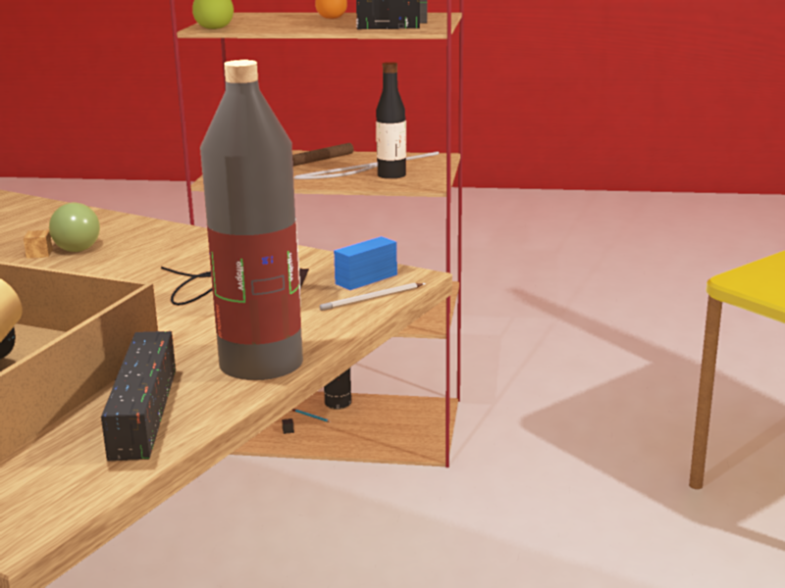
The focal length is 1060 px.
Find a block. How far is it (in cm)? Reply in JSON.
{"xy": [365, 263], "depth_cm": 130.4}
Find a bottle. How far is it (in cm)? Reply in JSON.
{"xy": [251, 232], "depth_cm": 101.7}
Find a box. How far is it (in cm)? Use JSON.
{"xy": [138, 397], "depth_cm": 94.6}
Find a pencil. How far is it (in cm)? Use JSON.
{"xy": [369, 296], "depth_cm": 126.6}
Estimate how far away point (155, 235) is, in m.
1.507
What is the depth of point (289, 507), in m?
2.181
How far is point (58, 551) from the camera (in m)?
0.821
